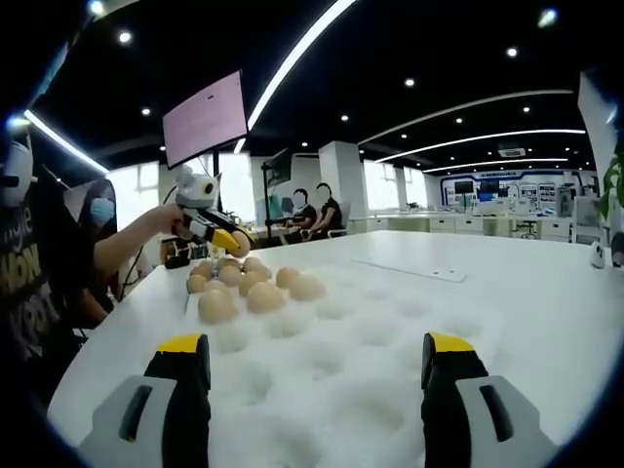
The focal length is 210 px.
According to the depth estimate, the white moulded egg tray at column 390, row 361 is 0.11 m from the camera.
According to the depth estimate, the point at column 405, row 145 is 4.79 m from the camera.
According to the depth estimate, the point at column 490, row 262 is 0.33 m from the camera.
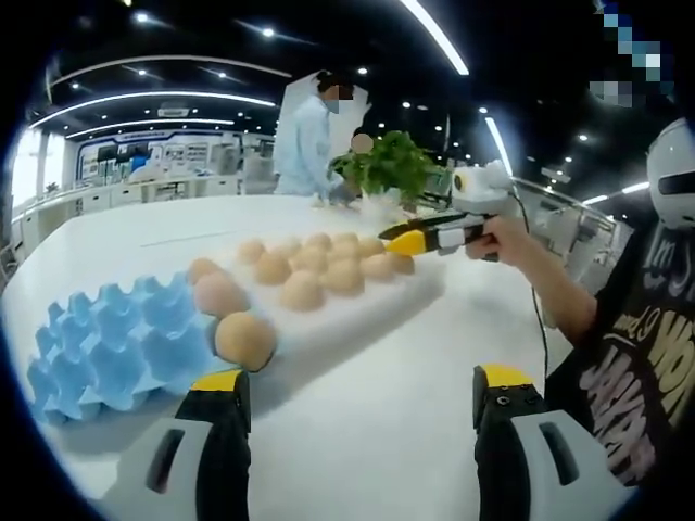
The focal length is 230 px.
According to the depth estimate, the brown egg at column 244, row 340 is 0.12 m from the camera.
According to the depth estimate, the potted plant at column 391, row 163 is 0.69 m from the camera.
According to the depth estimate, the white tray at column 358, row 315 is 0.19 m from the camera.
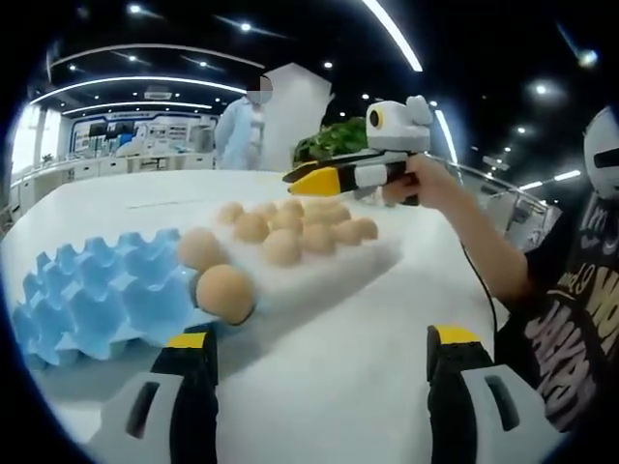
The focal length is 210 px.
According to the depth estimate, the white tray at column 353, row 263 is 0.21 m from the camera.
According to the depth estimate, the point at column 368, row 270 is 0.24 m from the camera.
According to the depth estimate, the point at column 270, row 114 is 2.93 m from the camera.
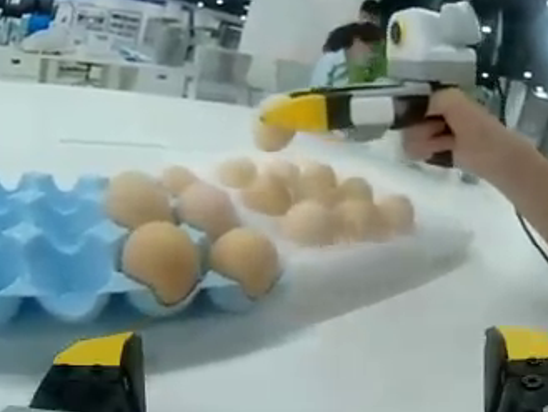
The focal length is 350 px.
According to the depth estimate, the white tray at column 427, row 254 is 0.29 m from the camera.
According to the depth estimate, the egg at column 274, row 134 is 0.27 m from the camera.
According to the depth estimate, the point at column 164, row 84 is 2.58 m from the camera.
